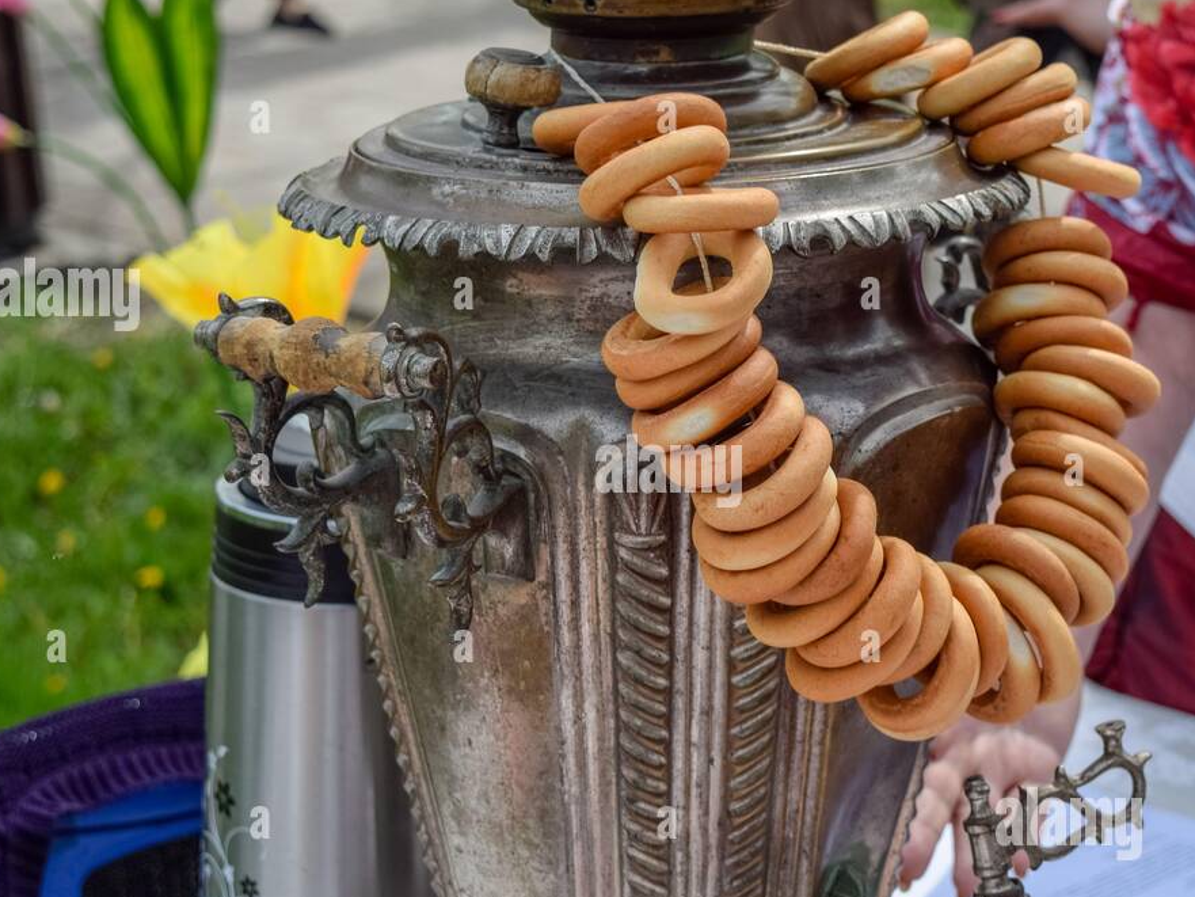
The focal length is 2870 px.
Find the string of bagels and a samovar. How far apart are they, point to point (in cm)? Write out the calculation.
String of bagels: at (787, 451), depth ≈ 93.0 cm
Samovar: at (586, 584), depth ≈ 97.7 cm
Difference across the image ≈ 8.0 cm
Depth difference = 97.7 − 93.0 = 4.7 cm
Distance = √(difference across the image² + depth difference²) = √(8.0² + 4.7²) = 9.3 cm
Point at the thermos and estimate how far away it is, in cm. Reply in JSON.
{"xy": [309, 827], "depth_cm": 114.3}
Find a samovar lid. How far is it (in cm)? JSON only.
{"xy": [639, 52], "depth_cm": 100.7}
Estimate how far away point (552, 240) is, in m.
0.934
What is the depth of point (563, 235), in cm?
93.4
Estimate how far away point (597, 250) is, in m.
0.935
